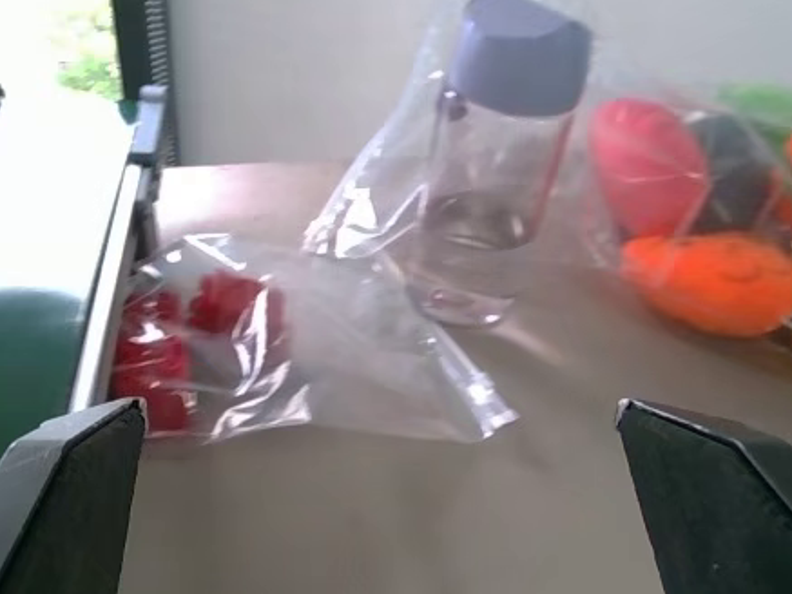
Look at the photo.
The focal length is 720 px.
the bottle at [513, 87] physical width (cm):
6.2
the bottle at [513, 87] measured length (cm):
15.9
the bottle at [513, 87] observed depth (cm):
31.0
